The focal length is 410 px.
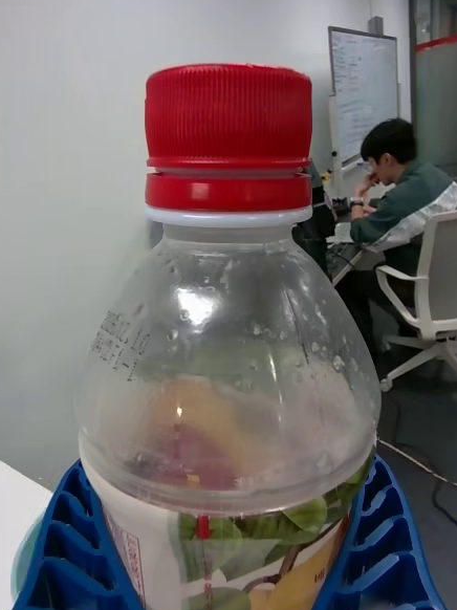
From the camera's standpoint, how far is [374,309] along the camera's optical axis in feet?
8.194

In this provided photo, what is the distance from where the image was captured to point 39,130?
57.62 inches

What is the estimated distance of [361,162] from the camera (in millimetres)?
3369

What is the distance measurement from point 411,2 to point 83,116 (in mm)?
5883

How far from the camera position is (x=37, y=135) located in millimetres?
1457

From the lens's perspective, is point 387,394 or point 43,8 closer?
point 43,8

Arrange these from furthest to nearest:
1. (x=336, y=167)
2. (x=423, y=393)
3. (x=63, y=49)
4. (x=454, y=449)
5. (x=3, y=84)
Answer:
(x=336, y=167), (x=423, y=393), (x=454, y=449), (x=63, y=49), (x=3, y=84)

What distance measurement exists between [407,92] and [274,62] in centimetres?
380.6

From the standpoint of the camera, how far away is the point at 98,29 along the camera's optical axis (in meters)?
1.641

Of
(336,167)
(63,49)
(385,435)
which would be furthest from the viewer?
(336,167)

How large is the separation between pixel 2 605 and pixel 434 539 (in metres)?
1.333

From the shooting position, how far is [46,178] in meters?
1.499

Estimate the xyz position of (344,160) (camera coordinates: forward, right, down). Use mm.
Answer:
(3083, 864, -1078)

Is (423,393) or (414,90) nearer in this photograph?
(423,393)

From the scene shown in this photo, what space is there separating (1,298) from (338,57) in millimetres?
2733

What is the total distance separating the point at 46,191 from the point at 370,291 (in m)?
1.613

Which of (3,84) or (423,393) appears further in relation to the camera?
(423,393)

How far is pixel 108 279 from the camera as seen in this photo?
68.86 inches

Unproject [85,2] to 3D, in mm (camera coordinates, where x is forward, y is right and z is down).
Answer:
(1593, -559, -1183)

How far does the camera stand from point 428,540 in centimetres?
136.3

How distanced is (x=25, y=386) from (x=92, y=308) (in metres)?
0.395

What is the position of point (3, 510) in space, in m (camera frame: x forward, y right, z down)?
(0.738, -0.413, 0.378)

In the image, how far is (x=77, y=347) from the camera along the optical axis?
1.643 metres
